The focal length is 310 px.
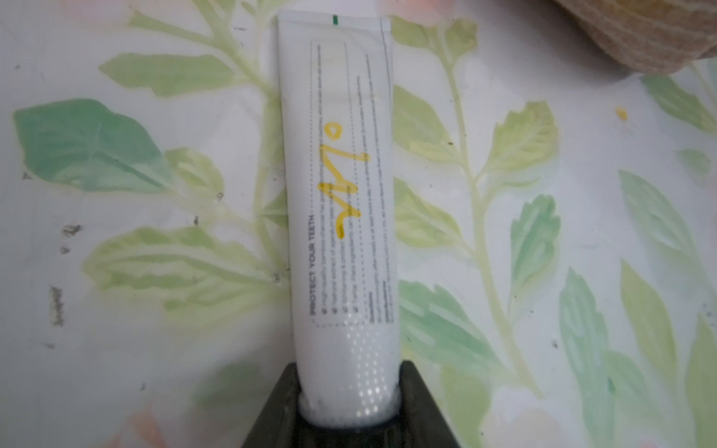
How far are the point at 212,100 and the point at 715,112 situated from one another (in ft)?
0.885

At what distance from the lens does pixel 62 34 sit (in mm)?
108

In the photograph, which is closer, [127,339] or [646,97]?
[127,339]

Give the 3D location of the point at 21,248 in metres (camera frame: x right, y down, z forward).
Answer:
(-0.100, 0.007, 0.091)

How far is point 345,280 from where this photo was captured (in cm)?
9.5

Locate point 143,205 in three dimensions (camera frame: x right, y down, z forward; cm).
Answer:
(-7.0, -0.6, 10.0)

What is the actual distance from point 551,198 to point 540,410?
0.257 feet

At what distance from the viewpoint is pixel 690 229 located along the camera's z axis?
0.151 meters

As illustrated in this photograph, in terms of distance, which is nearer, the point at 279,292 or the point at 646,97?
the point at 279,292

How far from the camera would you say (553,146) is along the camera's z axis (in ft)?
0.474

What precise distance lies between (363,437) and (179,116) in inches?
4.41

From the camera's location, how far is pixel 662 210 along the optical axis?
150mm

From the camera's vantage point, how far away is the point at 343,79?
0.123 metres

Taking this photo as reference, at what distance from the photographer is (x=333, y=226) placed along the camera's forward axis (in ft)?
0.332

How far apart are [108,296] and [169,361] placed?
0.026 m

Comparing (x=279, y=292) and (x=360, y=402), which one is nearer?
(x=360, y=402)

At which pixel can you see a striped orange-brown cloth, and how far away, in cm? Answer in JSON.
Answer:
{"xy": [638, 2], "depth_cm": 12.0}

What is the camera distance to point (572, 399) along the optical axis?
115 millimetres
